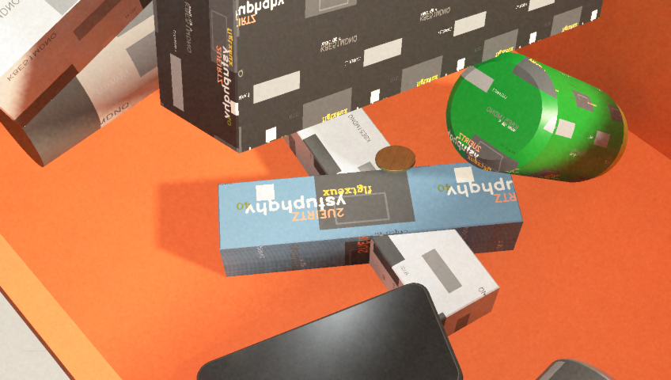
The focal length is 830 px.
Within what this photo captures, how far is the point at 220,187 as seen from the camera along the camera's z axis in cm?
52.0

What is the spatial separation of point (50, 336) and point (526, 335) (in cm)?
31.4

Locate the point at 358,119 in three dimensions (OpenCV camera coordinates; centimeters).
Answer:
(1.5, -4.6, 55.1)

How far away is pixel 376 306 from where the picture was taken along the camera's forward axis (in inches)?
18.65

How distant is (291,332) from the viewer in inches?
18.82

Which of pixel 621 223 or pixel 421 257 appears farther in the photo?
pixel 621 223

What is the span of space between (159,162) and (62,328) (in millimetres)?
309

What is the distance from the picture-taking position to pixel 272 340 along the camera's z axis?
478 millimetres

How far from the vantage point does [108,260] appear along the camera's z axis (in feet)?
1.75

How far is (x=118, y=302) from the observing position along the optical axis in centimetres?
51.8

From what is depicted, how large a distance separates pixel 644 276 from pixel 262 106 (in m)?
0.30

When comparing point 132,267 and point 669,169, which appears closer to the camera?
point 132,267

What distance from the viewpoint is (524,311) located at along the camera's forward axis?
51.3cm

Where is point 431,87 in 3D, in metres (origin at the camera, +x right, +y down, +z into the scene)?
(0.071, -0.075, 0.611)

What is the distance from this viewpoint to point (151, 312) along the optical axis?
0.52 metres

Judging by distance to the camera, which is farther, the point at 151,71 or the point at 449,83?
the point at 449,83

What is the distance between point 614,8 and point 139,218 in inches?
13.24
